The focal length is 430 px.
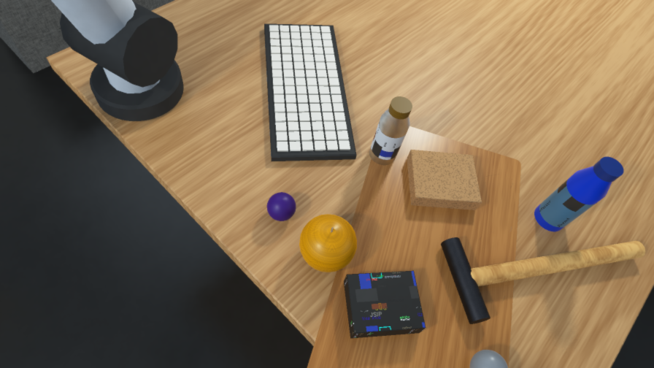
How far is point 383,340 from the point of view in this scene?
0.527 m

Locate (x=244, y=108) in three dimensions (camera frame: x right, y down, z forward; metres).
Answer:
(-0.134, -0.123, 0.695)

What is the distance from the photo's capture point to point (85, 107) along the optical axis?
1.476 metres

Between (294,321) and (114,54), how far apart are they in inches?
16.13

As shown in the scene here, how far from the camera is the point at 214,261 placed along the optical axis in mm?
1245

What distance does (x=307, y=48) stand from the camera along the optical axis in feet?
2.498

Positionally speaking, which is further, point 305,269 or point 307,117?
point 307,117

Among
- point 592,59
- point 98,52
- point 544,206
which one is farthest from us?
point 592,59

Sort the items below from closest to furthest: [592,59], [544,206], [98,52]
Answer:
1. [98,52]
2. [544,206]
3. [592,59]

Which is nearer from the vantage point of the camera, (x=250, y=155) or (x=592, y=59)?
(x=250, y=155)

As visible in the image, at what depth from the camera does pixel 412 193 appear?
630mm

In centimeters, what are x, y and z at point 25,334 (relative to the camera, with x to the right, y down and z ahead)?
(-76.7, 38.1, 108.7)

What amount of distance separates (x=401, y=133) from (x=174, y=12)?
0.499 meters

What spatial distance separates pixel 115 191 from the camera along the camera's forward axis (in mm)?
1324

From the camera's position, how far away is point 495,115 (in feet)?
2.468

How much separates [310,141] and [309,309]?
0.827 ft

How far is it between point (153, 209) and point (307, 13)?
0.794 m

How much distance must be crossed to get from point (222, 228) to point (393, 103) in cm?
28.7

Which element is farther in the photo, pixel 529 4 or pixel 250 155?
pixel 529 4

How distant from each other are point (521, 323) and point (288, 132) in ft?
1.379

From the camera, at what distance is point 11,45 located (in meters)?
1.506

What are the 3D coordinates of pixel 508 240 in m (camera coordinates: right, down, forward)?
(0.264, 0.082, 0.622)

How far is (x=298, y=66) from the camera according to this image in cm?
73.5
